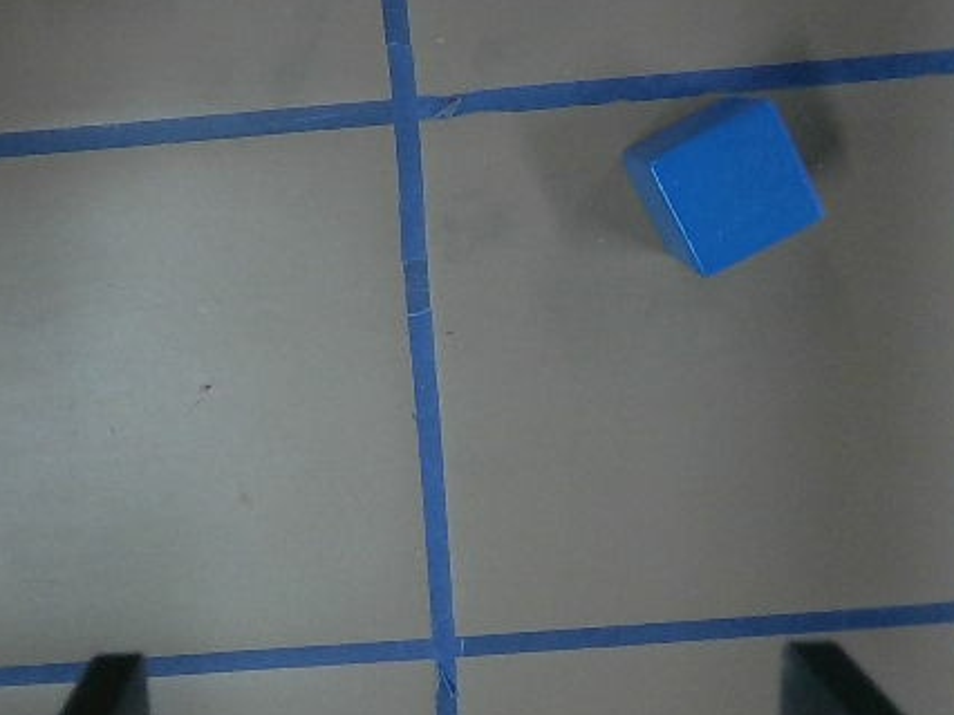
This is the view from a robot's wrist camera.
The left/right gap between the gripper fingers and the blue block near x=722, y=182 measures 11 cm right.
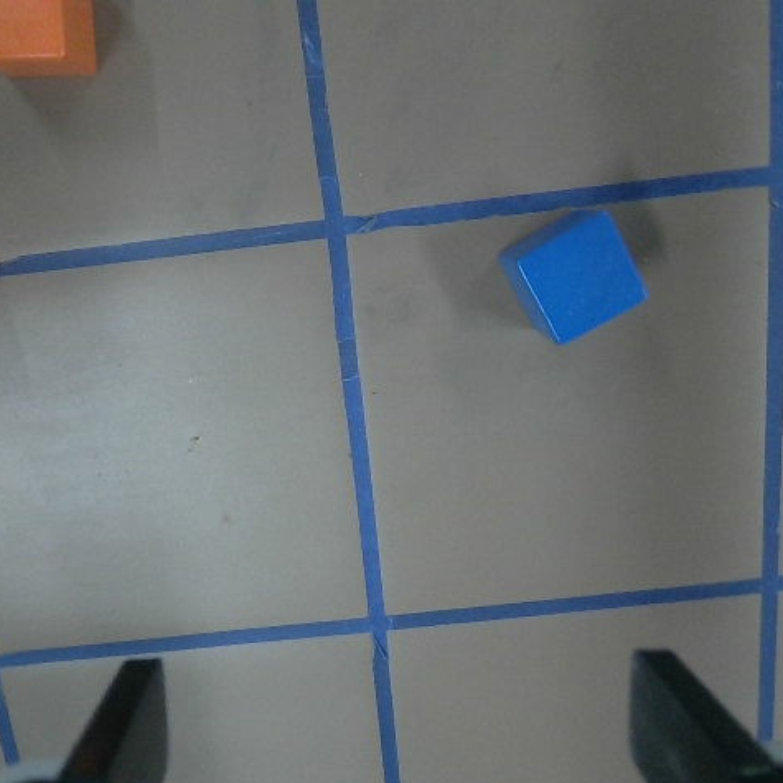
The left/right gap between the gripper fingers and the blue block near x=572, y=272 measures 10 cm right.
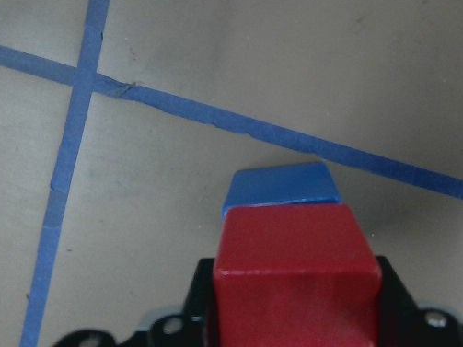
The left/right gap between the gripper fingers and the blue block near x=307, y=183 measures 1 cm right.
